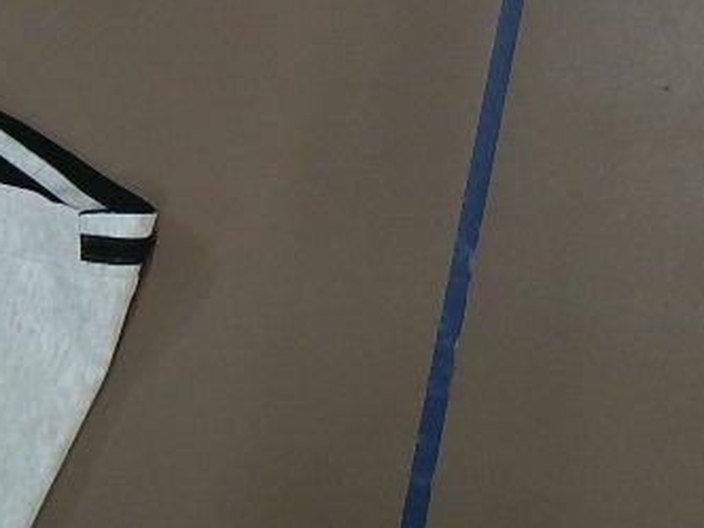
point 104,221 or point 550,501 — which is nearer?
point 550,501

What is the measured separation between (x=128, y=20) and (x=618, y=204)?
0.820 feet

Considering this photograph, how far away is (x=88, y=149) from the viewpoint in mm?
476

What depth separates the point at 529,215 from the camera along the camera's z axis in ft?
1.39

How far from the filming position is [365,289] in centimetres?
43.2

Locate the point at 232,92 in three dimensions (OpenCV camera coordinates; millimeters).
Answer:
(-55, -80, 467)

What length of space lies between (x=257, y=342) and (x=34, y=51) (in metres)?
0.18

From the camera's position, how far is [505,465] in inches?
15.82

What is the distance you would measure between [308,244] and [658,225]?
154mm

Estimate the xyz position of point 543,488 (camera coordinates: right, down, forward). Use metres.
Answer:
(0.079, 0.092, 0.396)

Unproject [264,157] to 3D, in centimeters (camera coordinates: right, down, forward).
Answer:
(-4.0, -4.9, 45.6)

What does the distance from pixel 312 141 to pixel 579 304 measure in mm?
143

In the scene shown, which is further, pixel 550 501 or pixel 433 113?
pixel 433 113

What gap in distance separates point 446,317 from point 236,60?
15.9 cm

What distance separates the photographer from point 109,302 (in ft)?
1.45

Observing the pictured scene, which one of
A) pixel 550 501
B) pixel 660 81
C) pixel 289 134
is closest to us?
pixel 550 501

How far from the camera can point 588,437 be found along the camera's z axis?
15.64 inches

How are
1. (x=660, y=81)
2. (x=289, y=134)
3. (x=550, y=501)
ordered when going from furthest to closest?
(x=289, y=134), (x=660, y=81), (x=550, y=501)

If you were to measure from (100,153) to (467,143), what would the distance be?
17.2 cm

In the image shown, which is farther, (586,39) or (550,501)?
(586,39)

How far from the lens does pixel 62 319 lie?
1.481 feet

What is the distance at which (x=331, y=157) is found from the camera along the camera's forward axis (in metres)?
0.45

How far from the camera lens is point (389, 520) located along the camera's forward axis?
40.7cm
